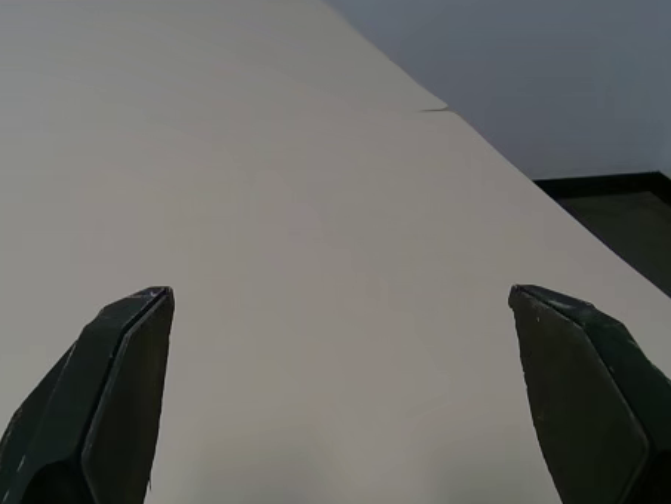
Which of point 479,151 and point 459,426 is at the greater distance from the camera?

It would be point 479,151.

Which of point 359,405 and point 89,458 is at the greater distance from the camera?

It would be point 359,405.

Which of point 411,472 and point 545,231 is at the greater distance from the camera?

It would be point 545,231.

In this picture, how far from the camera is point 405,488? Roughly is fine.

About 187 millimetres.

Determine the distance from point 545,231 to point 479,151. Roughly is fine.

Roughly 99 millimetres in a straight line.

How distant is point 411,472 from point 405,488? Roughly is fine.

Close to 7 millimetres.

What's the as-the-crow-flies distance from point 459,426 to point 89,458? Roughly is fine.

Close to 158 millimetres.

